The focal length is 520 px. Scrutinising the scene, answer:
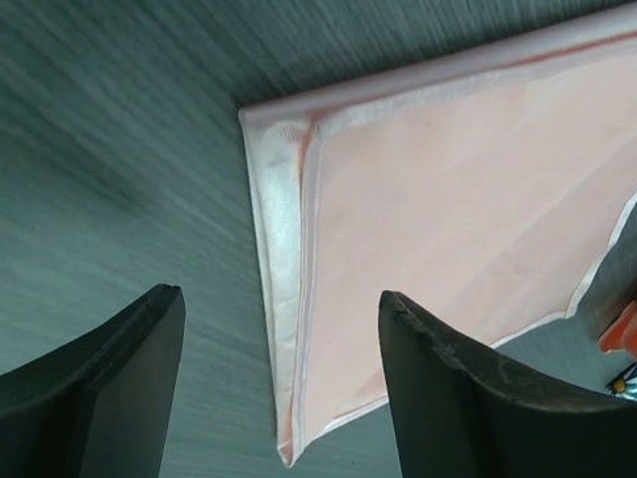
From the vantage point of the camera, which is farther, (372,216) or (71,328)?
(372,216)

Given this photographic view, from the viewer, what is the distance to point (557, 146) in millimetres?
241

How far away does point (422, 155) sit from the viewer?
200mm

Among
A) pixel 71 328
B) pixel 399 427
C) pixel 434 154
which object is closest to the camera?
pixel 399 427

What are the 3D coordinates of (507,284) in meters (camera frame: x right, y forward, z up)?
(0.114, 0.318, -0.027)

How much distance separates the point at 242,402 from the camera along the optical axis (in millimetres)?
264

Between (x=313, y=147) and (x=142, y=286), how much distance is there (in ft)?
0.251

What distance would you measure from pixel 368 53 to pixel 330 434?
266 millimetres

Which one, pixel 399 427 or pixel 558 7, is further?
pixel 558 7

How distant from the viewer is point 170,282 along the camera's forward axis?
0.603ft

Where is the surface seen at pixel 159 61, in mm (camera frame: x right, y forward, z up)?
(-41, 129, 46)

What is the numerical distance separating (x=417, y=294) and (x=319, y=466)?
0.599 feet

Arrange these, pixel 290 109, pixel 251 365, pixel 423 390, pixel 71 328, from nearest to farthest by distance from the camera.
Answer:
pixel 423 390 < pixel 290 109 < pixel 71 328 < pixel 251 365

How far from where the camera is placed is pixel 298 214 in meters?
0.180

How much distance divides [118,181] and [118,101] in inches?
1.00

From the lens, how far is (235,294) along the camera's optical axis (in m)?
0.205

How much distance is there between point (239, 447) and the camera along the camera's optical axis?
29.7cm

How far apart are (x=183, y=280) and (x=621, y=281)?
378 mm

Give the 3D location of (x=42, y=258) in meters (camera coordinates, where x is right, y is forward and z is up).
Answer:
(-0.083, 0.151, -0.006)

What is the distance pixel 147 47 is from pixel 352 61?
0.063 metres

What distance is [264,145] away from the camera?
15.4 cm

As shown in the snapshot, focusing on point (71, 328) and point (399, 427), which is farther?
point (71, 328)

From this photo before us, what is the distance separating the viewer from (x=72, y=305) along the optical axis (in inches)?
6.64
